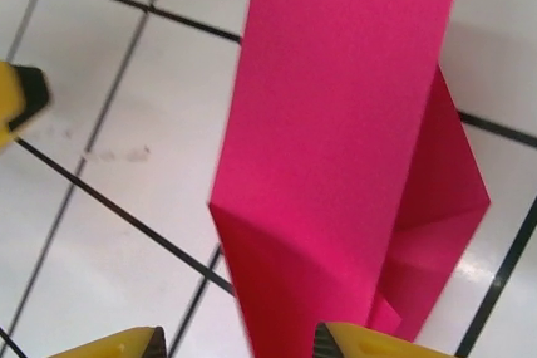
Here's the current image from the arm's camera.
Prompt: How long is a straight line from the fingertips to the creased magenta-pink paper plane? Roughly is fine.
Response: 0.08 metres.

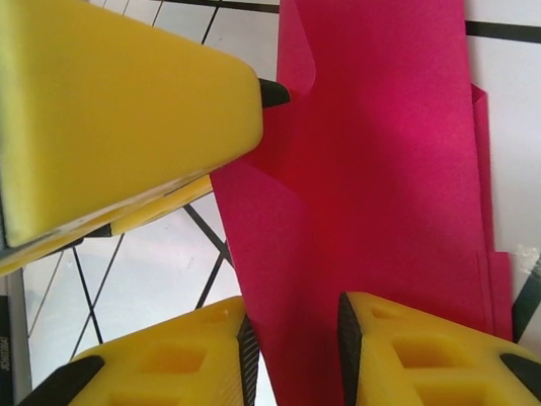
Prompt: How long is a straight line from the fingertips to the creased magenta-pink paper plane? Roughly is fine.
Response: 0.04 metres.

